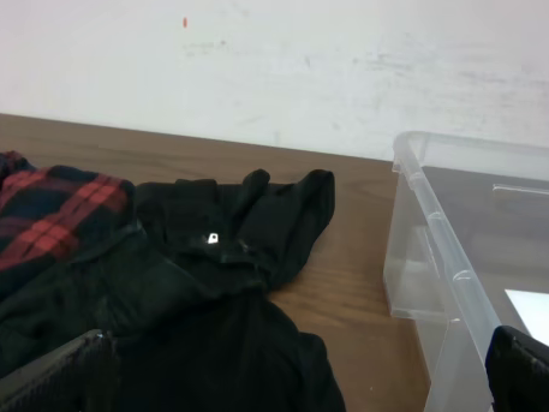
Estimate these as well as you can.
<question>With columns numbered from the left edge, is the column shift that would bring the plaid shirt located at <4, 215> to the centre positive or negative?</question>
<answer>Positive</answer>
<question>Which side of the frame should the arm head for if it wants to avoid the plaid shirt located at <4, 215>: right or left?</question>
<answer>Right</answer>
